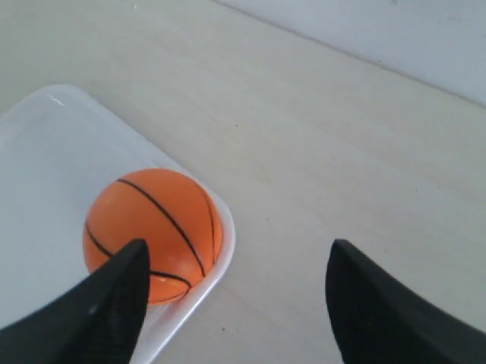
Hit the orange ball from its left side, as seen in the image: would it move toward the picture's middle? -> Yes
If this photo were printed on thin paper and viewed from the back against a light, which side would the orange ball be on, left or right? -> Right
